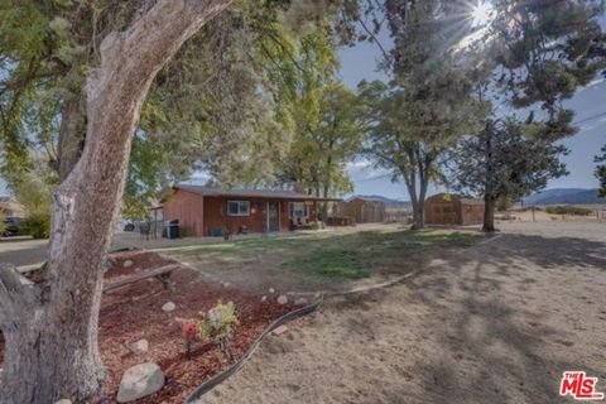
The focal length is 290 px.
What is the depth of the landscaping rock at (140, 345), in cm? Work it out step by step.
Opposite edges: (129, 345), (149, 345)
True size ≈ 22.8 cm
Apparent size = 149 - 129 = 20 px
Depth = focal length · true size / apparent size = 290 · 22.8 / 20 = 330.6 cm
